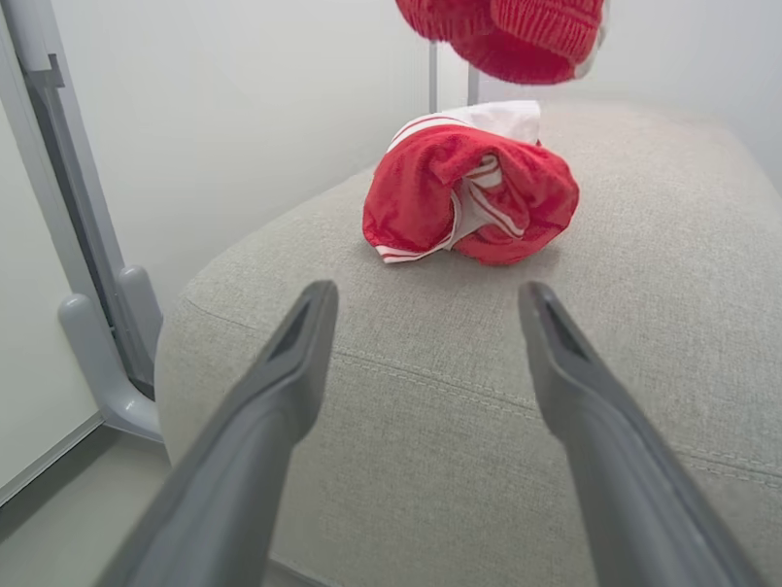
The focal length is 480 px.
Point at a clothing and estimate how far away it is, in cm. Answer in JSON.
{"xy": [474, 191], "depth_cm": 32.9}
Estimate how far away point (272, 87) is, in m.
0.800
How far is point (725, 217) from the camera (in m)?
0.432
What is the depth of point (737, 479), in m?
0.232
